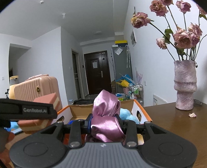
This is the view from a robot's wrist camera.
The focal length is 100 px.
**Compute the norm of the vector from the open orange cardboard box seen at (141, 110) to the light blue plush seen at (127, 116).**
0.06 meters

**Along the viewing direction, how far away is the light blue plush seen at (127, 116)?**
0.29 meters

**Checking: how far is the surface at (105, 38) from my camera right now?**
4.05 meters

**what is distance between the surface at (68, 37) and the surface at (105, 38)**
1.90 meters

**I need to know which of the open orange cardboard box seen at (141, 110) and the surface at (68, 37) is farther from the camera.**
The surface at (68, 37)

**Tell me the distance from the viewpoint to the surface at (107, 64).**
4.56 meters

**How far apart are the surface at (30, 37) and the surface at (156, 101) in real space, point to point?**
4.02 meters

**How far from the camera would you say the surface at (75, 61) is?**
3.80 meters

